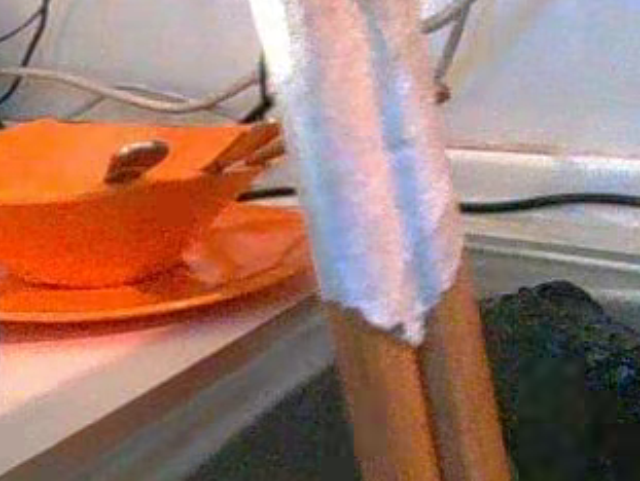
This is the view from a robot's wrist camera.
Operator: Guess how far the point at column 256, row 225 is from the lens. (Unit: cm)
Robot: 40.3 centimeters
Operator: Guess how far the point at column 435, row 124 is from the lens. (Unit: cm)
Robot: 7.8 centimeters
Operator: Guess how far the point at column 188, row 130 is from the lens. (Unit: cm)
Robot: 46.0 centimeters
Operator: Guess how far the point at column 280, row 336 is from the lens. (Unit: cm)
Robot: 33.3 centimeters
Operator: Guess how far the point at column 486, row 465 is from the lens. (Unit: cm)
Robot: 8.3 centimeters
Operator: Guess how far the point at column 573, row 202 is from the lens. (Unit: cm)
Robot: 48.0 centimeters
